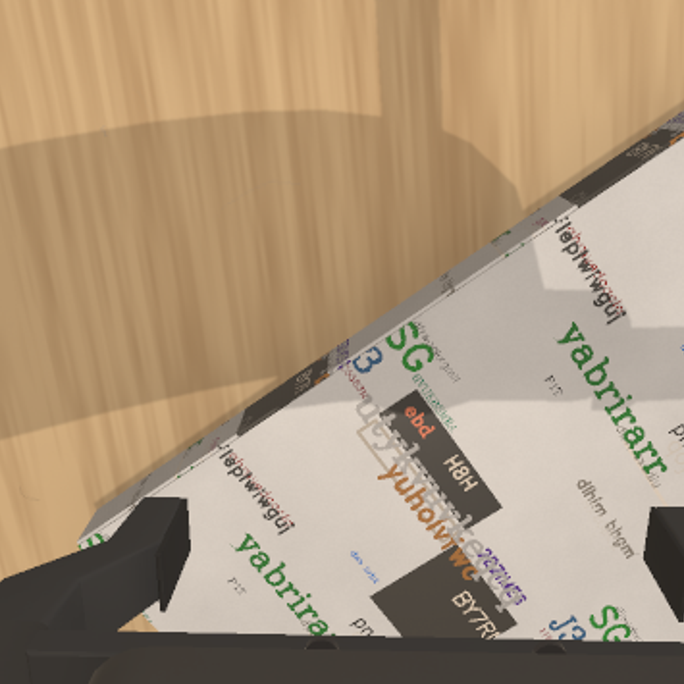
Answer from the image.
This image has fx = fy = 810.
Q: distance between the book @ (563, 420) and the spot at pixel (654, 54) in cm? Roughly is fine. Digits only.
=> 10
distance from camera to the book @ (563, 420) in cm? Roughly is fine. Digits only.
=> 23
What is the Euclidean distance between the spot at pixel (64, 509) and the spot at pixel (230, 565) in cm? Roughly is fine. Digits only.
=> 6
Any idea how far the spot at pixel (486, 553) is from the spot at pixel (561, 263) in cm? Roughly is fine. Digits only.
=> 9
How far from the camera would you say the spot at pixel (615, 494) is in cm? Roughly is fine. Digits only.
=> 24
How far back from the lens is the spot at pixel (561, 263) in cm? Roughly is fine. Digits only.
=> 22
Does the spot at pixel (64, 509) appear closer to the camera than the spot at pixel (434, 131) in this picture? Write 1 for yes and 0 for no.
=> 0
